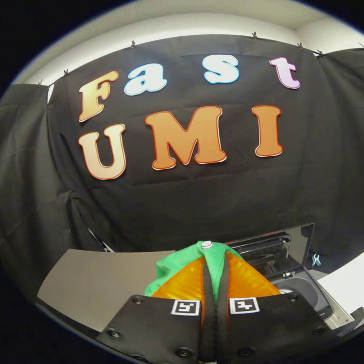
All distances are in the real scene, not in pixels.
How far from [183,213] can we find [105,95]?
919 millimetres

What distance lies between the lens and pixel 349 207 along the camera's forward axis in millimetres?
656

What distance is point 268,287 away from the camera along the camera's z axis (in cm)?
6.8

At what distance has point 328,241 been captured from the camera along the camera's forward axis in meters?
0.826

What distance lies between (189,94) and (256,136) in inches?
16.76

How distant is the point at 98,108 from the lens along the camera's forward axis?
774 mm

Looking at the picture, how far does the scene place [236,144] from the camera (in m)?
0.786

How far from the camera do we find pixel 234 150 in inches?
31.33

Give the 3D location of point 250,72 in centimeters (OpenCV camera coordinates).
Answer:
(32.6, -70.2, 66.3)

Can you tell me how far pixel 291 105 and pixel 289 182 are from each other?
20.82 inches

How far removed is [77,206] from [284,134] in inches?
53.59

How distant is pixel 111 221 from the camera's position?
105.7 cm

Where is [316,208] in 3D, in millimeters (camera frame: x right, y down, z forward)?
(878, 198, 815)

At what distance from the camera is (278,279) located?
392 mm

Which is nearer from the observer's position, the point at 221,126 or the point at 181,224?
the point at 221,126

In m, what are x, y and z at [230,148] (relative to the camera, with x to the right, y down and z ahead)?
(0.237, -0.197, 0.794)

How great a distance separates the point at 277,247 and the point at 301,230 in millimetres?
88

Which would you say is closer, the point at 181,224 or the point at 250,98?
the point at 250,98

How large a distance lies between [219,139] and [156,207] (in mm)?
536

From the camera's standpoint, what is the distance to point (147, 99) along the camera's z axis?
2.481ft

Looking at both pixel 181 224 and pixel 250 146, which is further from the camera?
pixel 181 224
